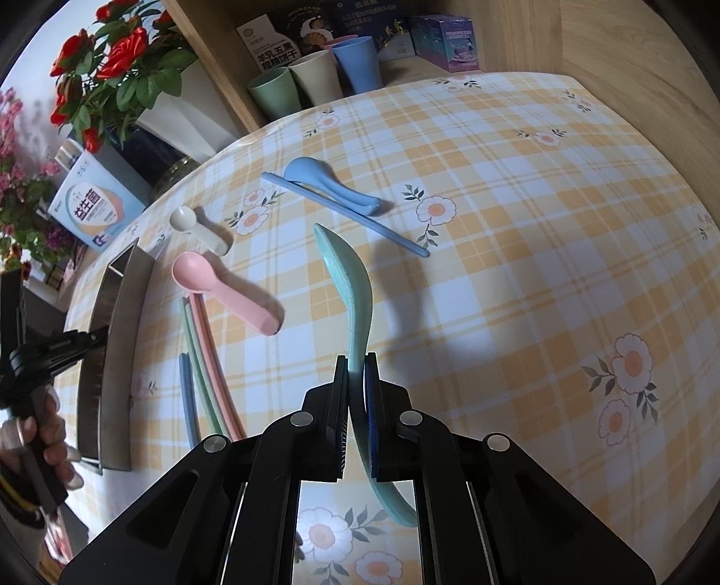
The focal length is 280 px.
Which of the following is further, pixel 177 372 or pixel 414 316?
pixel 177 372

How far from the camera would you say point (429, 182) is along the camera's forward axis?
211 mm

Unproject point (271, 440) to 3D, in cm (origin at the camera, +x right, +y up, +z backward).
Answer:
(-2.4, -4.0, -6.9)

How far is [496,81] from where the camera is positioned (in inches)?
10.66

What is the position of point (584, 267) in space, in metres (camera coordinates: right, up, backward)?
(0.153, 0.021, -0.139)

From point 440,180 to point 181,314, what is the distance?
0.263 meters

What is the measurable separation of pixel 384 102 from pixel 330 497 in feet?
1.374

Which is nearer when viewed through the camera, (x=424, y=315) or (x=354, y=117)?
(x=424, y=315)

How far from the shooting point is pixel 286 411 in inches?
6.29

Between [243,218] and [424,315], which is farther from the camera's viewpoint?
[243,218]

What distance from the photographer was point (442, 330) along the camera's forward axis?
0.506 ft

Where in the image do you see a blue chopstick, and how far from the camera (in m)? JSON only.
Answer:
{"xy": [346, 211], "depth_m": 0.216}

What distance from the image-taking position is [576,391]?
111 millimetres

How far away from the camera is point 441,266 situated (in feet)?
0.567

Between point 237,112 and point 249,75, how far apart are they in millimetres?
118

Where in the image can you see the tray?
[115,333]

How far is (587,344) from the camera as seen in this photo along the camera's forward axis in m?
0.119

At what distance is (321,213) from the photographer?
9.06 inches

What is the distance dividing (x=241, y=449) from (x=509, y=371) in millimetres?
133

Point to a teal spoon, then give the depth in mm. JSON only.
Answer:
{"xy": [349, 288], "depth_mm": 124}
